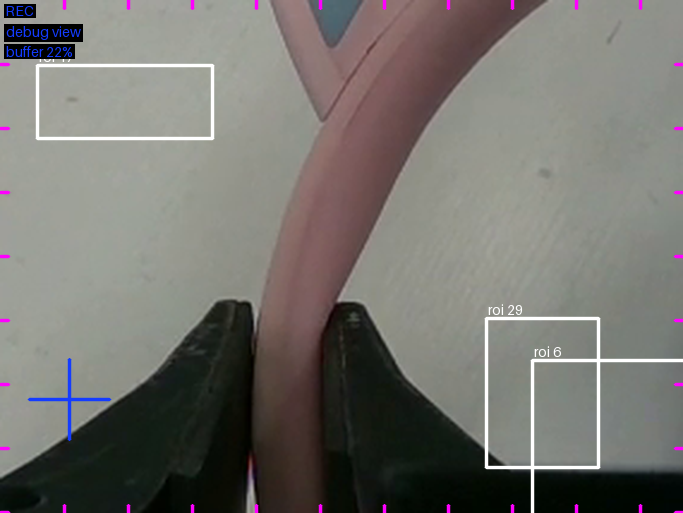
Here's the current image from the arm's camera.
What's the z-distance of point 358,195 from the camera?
The camera is 12.6 cm from point 358,195.
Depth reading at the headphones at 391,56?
Close to 12.8 cm.
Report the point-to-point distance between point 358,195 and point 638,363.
About 21.4 cm, straight-line.
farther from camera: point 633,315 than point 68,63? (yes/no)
No
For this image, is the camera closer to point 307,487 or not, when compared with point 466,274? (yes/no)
Yes
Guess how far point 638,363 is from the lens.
About 31.2 cm.
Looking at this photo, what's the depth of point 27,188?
Maybe 35.4 cm.
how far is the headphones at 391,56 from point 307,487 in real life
It comes to 5.9 cm.
